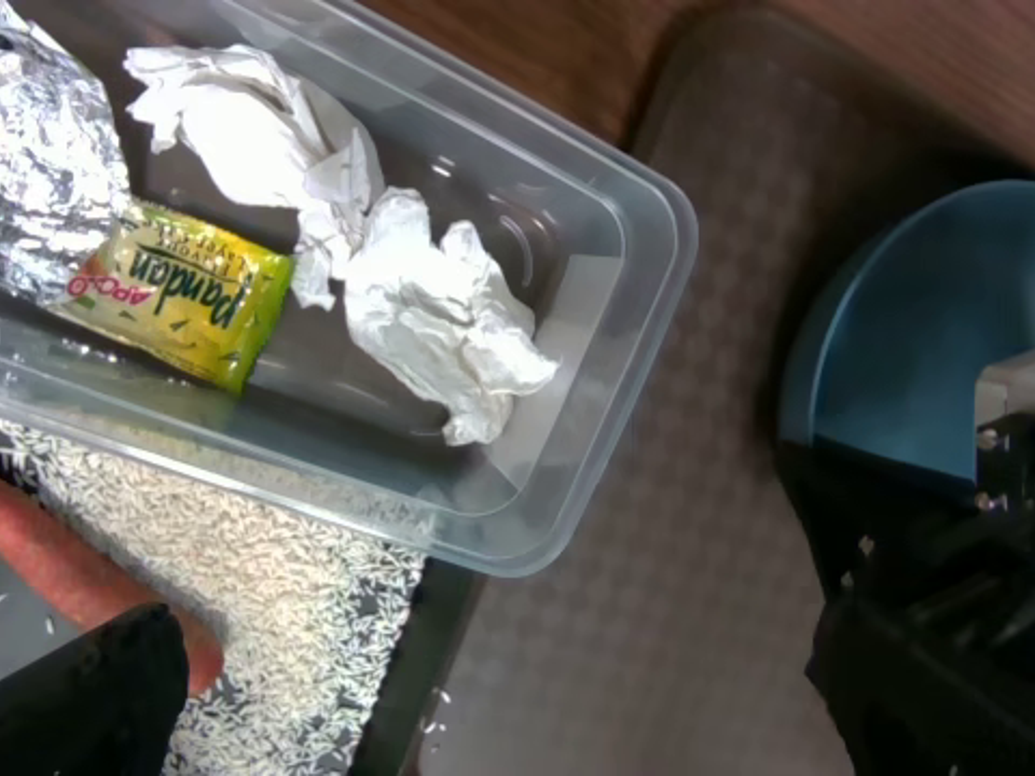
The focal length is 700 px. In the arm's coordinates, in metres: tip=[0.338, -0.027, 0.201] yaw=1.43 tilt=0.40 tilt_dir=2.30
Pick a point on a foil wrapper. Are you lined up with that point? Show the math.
Foil wrapper: pixel (14, 203)
Where the gripper would land: (364, 394)
Offset right in the picture ≈ -0.119 m
Offset up in the picture ≈ 0.072 m
Picture right, in the arm's axes = (cos(yaw), sin(yaw)) = (cos(1.43), sin(1.43)) = (0.140, 0.990)
Picture up, in the arm's axes = (-sin(yaw), cos(yaw)) = (-0.990, 0.140)
Move = offset right × picture right + offset up × picture up = -0.119 × (0.140, 0.990) + 0.072 × (-0.990, 0.140) = (-0.088, -0.108) m
Target = tip + move = (0.338, -0.027) + (-0.088, -0.108) = (0.250, -0.135) m
Distance to move = √((-0.088)² + (-0.108)²) = 0.139 m
Lined up (within 0.02 m)? 0.139 ≥ 0.02, so no
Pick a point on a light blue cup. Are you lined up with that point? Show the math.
Light blue cup: pixel (1001, 276)
Where the gripper would land: (364, 394)
Offset right in the picture ≈ 0.310 m
Offset up in the picture ≈ 0.053 m
Picture right, in the arm's axes = (cos(yaw), sin(yaw)) = (cos(1.43), sin(1.43)) = (0.140, 0.990)
Picture up, in the arm's axes = (-sin(yaw), cos(yaw)) = (-0.990, 0.140)
Move = offset right × picture right + offset up × picture up = 0.310 × (0.140, 0.990) + 0.053 × (-0.990, 0.140) = (-0.009, 0.314) m
Target = tip + move = (0.338, -0.027) + (-0.009, 0.314) = (0.329, 0.287) m
Distance to move = √((-0.009)² + 0.314²) = 0.314 m
Lined up (within 0.02 m)? 0.314 ≥ 0.02, so no
